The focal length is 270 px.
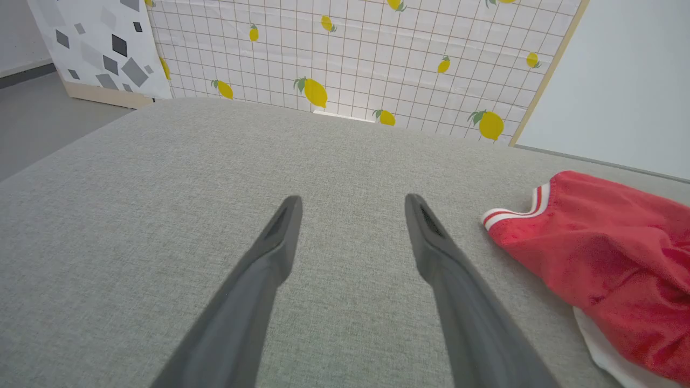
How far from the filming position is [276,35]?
2.658 feet

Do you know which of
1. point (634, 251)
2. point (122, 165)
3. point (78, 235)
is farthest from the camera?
point (122, 165)

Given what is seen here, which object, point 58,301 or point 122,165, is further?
point 122,165

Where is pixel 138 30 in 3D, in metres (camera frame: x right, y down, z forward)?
(-0.702, -0.528, 0.871)

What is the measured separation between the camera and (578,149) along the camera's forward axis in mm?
1027

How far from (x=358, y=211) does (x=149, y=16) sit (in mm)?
1065

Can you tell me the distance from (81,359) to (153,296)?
0.143ft

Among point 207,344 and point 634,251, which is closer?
point 207,344

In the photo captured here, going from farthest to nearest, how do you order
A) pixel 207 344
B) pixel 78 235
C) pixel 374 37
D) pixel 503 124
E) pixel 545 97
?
pixel 545 97, pixel 503 124, pixel 374 37, pixel 78 235, pixel 207 344

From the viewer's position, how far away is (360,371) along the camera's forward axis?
14.1 centimetres

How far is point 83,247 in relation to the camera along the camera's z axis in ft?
0.597

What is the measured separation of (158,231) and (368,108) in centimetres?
79.3

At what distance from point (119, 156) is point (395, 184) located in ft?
0.960

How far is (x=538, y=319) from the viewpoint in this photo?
0.555 ft

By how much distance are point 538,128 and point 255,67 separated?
1084 millimetres

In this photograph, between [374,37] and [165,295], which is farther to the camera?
[374,37]

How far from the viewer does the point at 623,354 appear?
0.464 ft

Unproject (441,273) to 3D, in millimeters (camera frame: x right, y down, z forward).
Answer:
(29, 26, 75)

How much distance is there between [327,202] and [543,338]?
0.587ft

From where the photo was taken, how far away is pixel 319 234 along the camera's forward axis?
8.11 inches

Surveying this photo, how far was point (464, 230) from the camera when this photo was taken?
0.733ft

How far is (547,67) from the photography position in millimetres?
722

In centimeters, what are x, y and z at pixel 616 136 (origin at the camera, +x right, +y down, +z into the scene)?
(105.9, -18.6, 96.7)
